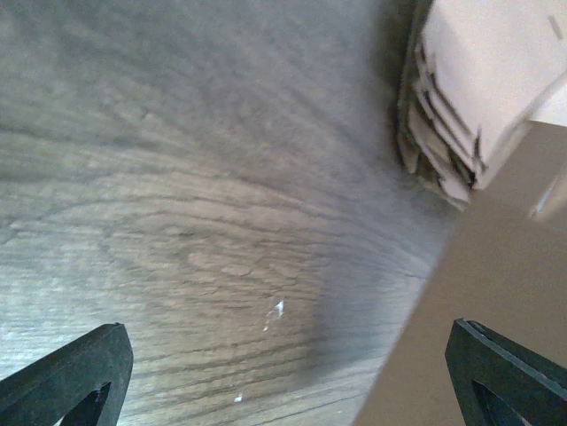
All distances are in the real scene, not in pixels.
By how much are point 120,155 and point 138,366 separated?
0.105 metres

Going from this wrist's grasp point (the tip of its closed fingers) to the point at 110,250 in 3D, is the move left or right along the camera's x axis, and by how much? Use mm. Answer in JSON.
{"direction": "left", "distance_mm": 83}

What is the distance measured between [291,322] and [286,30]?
0.200 meters

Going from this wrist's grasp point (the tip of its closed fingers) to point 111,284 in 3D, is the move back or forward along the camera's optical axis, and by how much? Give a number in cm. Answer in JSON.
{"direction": "forward", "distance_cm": 6.7}

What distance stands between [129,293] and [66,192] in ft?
0.182

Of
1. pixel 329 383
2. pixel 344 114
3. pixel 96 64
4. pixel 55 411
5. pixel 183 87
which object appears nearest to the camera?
pixel 55 411

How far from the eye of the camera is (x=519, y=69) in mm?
426

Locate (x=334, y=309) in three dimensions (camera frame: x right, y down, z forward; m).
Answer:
(0.040, 0.078, 0.292)

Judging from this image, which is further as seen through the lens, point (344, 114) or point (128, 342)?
point (344, 114)

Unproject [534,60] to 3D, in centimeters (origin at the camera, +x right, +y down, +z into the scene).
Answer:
(32.1, -20.1, 44.5)

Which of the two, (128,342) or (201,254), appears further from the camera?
(201,254)

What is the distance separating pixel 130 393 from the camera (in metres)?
0.174

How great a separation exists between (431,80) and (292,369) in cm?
27.3

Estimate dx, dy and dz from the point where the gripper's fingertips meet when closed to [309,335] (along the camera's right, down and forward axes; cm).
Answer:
(1.7, 5.9, 17.7)

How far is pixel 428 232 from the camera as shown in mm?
411

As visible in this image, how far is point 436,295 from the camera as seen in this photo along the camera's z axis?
186mm

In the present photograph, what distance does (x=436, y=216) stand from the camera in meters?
0.423

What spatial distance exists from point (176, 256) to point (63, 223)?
0.056 meters

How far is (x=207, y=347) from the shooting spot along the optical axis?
205mm

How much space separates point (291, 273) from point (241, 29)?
15.9cm

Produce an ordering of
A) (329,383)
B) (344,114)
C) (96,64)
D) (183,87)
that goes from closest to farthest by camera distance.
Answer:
1. (96,64)
2. (183,87)
3. (344,114)
4. (329,383)

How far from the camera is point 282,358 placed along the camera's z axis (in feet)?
0.829

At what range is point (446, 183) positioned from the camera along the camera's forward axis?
36.3cm

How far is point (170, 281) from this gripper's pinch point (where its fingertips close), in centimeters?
10.8

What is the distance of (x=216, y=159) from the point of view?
19.6cm

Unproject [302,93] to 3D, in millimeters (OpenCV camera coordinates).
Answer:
(11, -84, 238)
